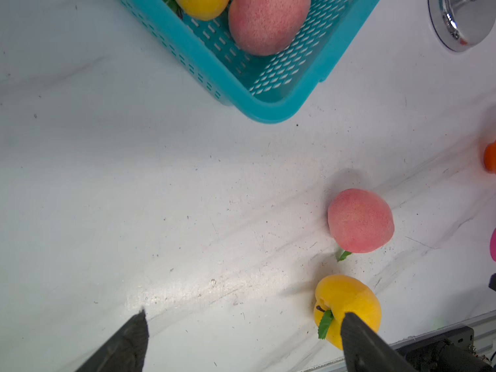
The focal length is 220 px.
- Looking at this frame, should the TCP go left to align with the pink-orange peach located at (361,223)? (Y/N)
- N
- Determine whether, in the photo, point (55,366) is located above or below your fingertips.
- below
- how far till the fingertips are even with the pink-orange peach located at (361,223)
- ~6.0 in
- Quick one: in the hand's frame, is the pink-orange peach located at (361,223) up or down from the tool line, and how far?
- down: 2.0 in
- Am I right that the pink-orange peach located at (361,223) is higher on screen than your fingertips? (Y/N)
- Y
